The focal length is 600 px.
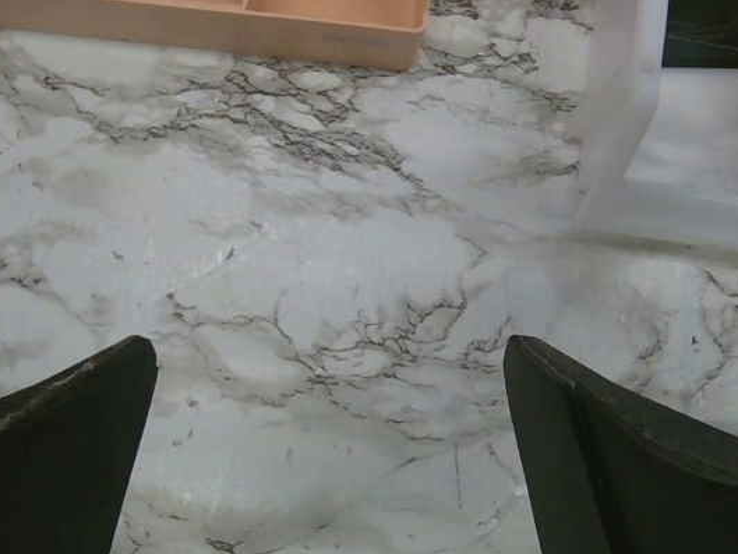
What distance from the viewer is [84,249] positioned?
29.7 cm

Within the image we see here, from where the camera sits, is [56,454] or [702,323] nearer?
[56,454]

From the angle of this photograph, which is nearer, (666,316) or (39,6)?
(39,6)

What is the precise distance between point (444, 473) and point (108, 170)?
0.226 metres

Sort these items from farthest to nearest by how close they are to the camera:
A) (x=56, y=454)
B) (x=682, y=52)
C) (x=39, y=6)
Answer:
1. (x=682, y=52)
2. (x=39, y=6)
3. (x=56, y=454)

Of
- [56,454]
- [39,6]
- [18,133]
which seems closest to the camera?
[56,454]

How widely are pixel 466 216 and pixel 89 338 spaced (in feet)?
0.646

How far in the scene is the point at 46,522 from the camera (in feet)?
0.312

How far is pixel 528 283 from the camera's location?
0.309 m

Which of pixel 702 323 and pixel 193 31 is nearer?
pixel 193 31

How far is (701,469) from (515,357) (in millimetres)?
72

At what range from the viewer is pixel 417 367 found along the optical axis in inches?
11.88

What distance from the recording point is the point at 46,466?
95 millimetres

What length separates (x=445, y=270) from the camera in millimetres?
307

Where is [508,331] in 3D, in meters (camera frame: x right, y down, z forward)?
(0.070, 0.028, 0.306)

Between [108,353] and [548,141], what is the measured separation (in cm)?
25.7

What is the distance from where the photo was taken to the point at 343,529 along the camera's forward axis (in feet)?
0.961

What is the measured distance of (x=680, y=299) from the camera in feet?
1.027

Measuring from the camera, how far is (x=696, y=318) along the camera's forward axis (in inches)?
12.30

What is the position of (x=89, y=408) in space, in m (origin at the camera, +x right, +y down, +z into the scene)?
(-0.052, 0.024, 0.111)

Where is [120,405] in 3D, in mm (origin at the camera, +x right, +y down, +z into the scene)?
(-52, 27, 125)

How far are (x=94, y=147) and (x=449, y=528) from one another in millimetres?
260

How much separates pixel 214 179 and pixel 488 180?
14.0 cm
